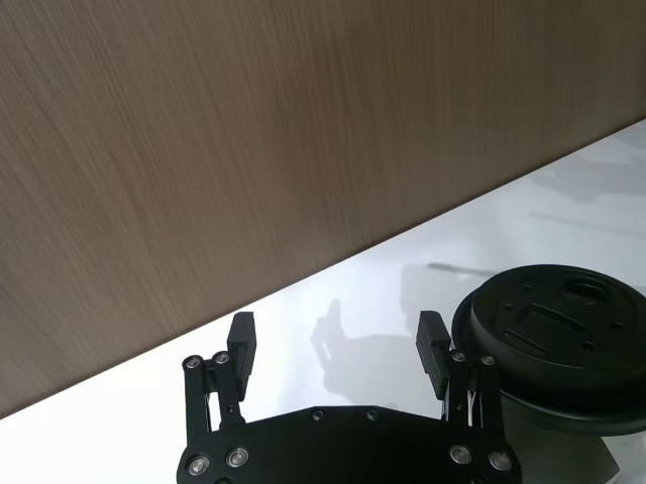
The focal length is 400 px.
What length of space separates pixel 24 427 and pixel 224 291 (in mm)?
192

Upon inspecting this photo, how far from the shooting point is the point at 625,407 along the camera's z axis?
0.502ft

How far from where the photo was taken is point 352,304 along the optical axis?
0.366 metres

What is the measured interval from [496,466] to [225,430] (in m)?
0.079

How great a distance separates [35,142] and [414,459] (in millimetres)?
310

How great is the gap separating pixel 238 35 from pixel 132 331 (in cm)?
27.0

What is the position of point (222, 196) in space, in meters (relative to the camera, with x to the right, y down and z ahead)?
(-0.088, -0.042, 0.351)

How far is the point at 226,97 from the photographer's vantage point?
0.322 meters

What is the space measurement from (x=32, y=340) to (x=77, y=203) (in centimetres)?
12.4

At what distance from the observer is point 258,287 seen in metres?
0.404

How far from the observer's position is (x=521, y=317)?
17.4 cm

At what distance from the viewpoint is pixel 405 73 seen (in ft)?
1.262

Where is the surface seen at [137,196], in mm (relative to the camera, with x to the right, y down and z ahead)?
(-149, -39, 319)

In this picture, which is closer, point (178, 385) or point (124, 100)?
point (124, 100)

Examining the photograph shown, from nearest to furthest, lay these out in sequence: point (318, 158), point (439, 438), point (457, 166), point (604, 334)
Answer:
point (439, 438) < point (604, 334) < point (318, 158) < point (457, 166)

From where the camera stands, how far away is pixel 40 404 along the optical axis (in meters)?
0.339

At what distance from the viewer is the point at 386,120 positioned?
1.297 feet

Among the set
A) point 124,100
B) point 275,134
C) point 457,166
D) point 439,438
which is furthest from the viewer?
point 457,166

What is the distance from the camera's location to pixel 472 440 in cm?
11.3

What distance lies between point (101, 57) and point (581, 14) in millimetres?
508

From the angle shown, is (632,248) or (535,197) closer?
(632,248)

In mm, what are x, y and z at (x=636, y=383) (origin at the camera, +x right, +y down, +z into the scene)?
(123, 55, 154)

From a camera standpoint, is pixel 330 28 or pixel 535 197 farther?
pixel 535 197
